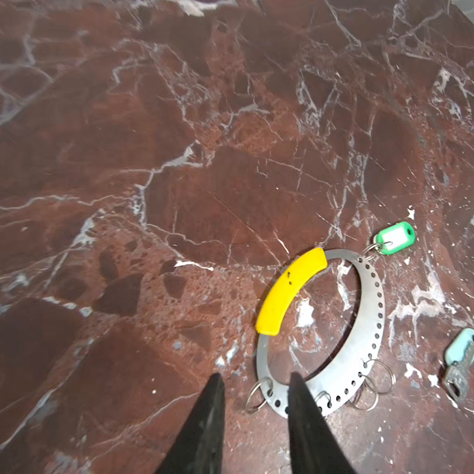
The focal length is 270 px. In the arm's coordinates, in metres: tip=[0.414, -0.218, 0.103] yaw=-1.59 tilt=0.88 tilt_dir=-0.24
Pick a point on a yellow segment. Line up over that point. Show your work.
Yellow segment: pixel (288, 291)
Going straight down, the gripper lands at: (218, 371)
Offset right in the image ≈ 0.050 m
Offset up in the image ≈ 0.050 m
Image right, in the arm's axes = (cos(yaw), sin(yaw)) = (cos(-1.59), sin(-1.59)) = (-0.019, -1.000)
Image up, in the arm's axes = (-sin(yaw), cos(yaw)) = (1.000, -0.019)
Move = offset right * image right + offset up * image up = 0.050 * (-0.019, -1.000) + 0.050 * (1.000, -0.019) = (0.049, -0.051) m
New position = tip + move = (0.414, -0.218) + (0.049, -0.051) = (0.463, -0.269) m
Length of the move = sqrt(0.049^2 + (-0.051)^2) = 0.071 m
Lined up to begin with (within 0.02 m)? 0.071 >= 0.02, so no
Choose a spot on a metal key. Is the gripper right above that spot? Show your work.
Metal key: pixel (463, 364)
Going straight down, the gripper lands at: (218, 371)
Offset right in the image ≈ 0.213 m
Offset up in the image ≈ 0.000 m
Image right, in the arm's axes = (cos(yaw), sin(yaw)) = (cos(-1.59), sin(-1.59)) = (-0.019, -1.000)
Image up, in the arm's axes = (-sin(yaw), cos(yaw)) = (1.000, -0.019)
Move = offset right * image right + offset up * image up = 0.213 * (-0.019, -1.000) + 0.000 * (1.000, -0.019) = (-0.004, -0.213) m
New position = tip + move = (0.414, -0.218) + (-0.004, -0.213) = (0.410, -0.431) m
Length of the move = sqrt((-0.004)^2 + (-0.213)^2) = 0.213 m
Lined up (within 0.02 m)? 0.213 >= 0.02, so no
